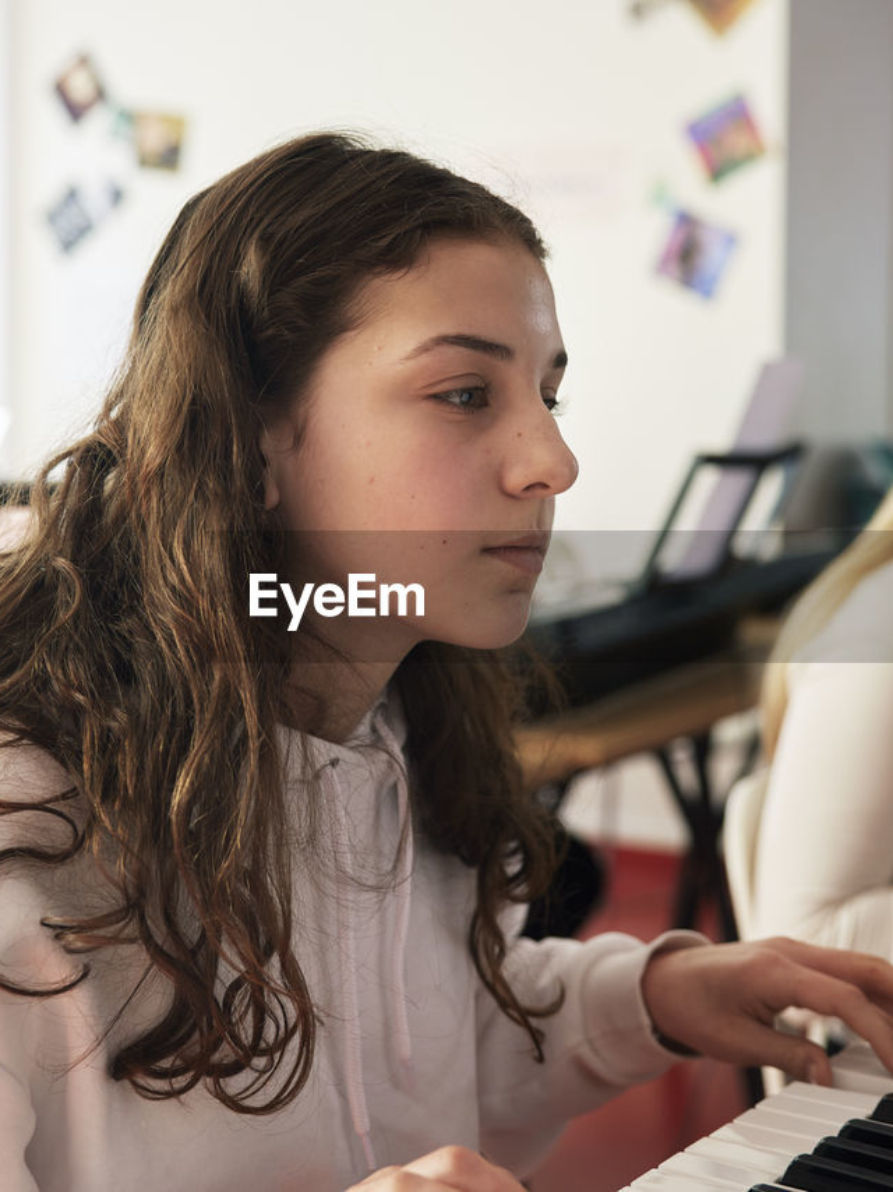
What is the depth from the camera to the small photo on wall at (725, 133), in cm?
339.5
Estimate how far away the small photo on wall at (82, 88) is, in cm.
424.2
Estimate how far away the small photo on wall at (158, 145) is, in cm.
406.6
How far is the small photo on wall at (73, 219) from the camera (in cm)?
432.8
